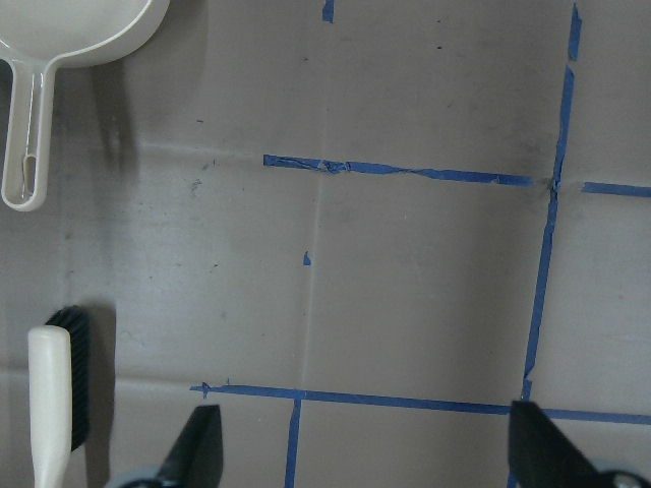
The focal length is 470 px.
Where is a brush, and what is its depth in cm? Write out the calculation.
Location: (59, 343)
Endpoints: (30, 397), (87, 397)
Span in pixels = 87 - 30 = 57 px
True span: about 5.6 cm
Distance from the camera = focal length * true span / span in pixels = 470 * 5.6 / 57 = 46.2 cm
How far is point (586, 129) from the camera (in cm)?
46.0
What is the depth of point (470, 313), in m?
0.485
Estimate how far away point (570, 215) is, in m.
0.472
